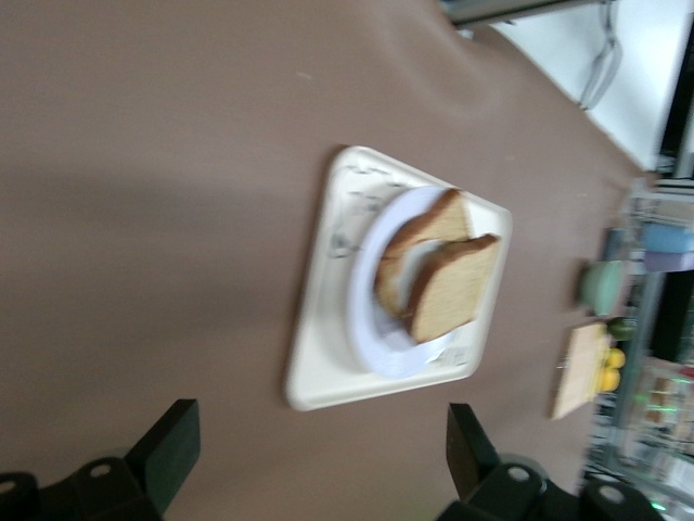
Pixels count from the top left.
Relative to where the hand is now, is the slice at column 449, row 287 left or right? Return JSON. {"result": "right"}
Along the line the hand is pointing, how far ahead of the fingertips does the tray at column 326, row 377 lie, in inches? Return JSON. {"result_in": 10.9}
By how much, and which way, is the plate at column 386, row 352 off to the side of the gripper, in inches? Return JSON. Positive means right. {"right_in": 2.1}
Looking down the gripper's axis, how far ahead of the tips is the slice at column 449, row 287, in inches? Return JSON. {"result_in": 11.7}
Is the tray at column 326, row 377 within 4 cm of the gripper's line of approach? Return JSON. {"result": false}
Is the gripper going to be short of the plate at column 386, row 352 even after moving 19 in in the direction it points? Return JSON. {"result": false}
